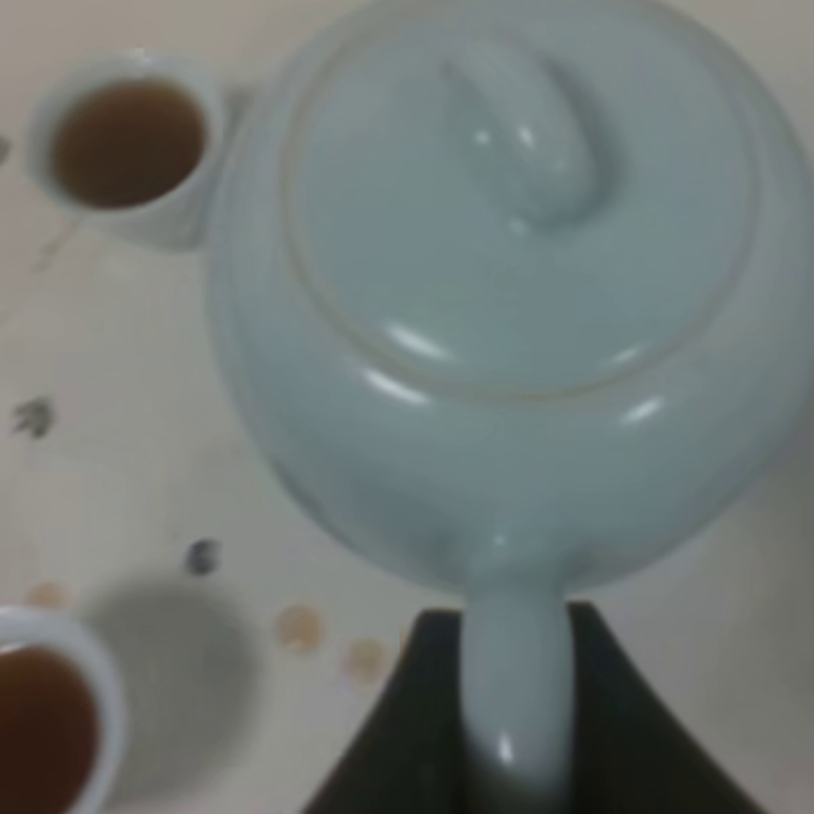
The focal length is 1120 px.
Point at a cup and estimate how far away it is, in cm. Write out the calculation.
Location: (170, 220)
Edge pixels: (31, 118), (217, 166)
Size in the image = sqrt((217 - 31)**2 + (166 - 118)**2) = 192 px
Physical size ~ 5.4 cm
Distance from the camera = focal length * physical size / size in the image = 1120 * 5.4 / 192 = 31.5 cm
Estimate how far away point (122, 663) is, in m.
0.291
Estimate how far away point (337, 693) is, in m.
0.284
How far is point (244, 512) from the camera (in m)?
0.306
